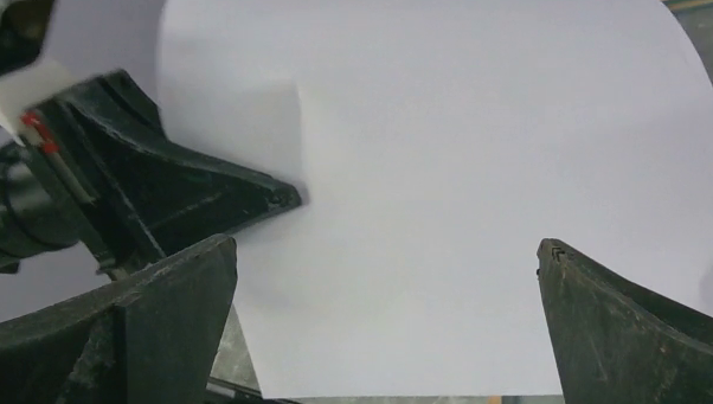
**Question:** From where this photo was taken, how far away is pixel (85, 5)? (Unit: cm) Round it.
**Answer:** 89 cm

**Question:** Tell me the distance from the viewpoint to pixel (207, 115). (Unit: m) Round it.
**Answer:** 0.28 m

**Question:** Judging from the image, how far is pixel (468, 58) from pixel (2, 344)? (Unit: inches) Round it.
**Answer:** 9 in

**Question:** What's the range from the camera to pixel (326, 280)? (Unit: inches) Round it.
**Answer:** 12 in

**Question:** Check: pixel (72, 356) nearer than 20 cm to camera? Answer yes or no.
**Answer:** yes

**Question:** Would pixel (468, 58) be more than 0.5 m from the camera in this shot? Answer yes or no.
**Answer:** no

